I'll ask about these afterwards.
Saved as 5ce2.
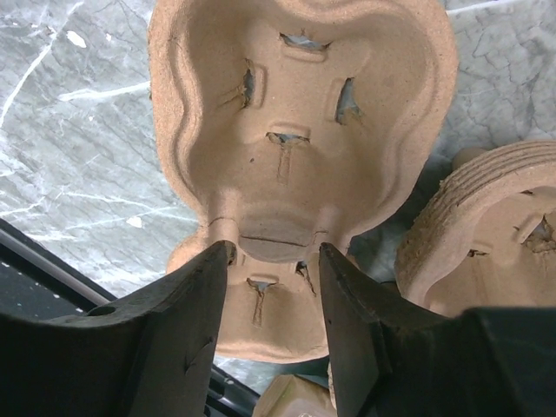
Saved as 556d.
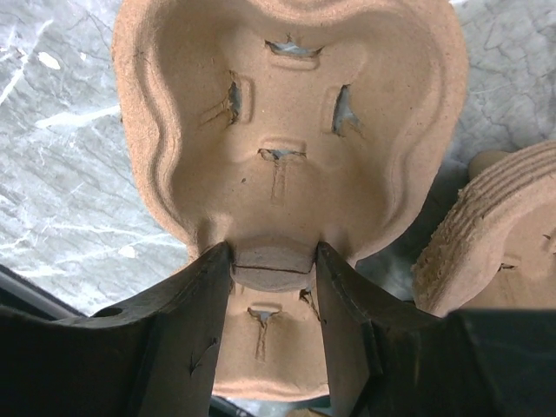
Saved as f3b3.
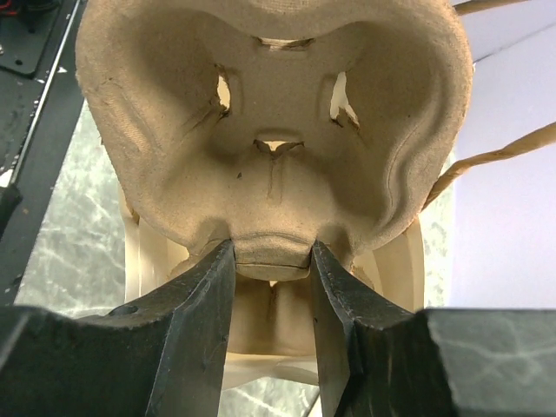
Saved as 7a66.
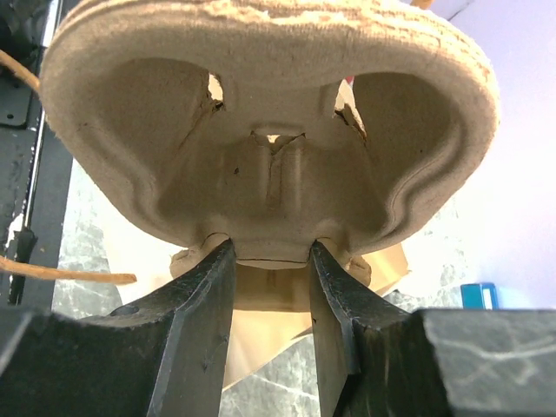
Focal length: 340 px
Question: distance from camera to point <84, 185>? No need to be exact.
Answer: About 42 centimeters.

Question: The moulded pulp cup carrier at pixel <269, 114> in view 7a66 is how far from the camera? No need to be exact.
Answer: About 13 centimeters.

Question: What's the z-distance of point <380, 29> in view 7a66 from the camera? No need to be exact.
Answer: About 6 centimeters.

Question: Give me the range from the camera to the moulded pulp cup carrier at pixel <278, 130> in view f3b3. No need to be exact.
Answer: About 15 centimeters.

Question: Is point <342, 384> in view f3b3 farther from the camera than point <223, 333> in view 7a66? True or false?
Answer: False.

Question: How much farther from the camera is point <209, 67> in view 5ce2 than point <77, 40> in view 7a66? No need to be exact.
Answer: 6 centimeters.

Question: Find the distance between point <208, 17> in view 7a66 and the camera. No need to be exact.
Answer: About 6 centimeters.

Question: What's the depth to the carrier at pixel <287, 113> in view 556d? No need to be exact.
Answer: About 14 centimeters.

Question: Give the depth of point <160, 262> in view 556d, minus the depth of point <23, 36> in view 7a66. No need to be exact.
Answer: -18 centimeters.

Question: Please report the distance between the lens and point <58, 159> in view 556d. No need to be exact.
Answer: About 17 centimeters.

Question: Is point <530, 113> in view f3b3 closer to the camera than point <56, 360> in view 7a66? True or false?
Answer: False.

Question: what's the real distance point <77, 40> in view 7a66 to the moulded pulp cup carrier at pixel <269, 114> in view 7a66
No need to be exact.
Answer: About 7 centimeters.

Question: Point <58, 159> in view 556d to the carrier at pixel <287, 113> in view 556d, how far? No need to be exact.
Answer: About 12 centimeters.

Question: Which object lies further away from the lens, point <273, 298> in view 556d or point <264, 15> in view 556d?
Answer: Point <273, 298> in view 556d.

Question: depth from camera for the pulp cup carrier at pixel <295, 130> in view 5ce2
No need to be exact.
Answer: About 17 centimeters.

